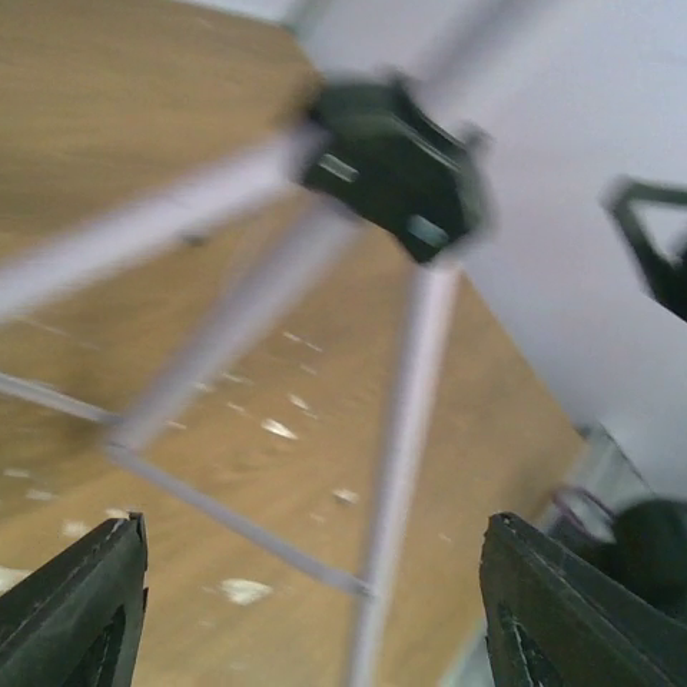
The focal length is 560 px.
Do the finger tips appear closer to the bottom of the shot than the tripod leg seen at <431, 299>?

Yes

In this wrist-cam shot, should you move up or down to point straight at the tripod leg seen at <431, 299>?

Up

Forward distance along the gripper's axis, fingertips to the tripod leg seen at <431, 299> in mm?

Around 87 millimetres

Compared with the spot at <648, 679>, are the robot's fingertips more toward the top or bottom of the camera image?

Top

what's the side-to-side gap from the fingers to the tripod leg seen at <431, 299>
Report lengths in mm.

Right by 37 millimetres

